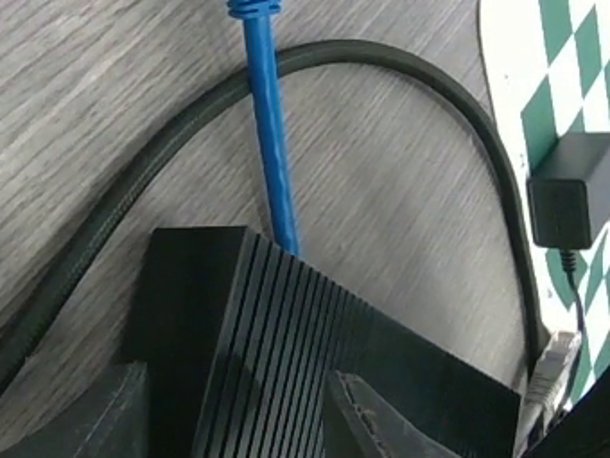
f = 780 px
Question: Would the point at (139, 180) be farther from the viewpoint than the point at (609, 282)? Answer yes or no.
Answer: no

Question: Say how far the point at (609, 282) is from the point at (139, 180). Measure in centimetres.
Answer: 37.3

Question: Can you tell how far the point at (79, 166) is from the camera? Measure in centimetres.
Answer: 15.3

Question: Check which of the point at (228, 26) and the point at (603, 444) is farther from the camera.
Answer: point at (603, 444)

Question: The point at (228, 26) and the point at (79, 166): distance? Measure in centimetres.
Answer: 5.6

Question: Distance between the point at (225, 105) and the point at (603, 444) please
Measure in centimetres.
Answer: 14.1

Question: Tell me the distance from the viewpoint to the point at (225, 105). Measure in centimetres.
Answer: 18.3

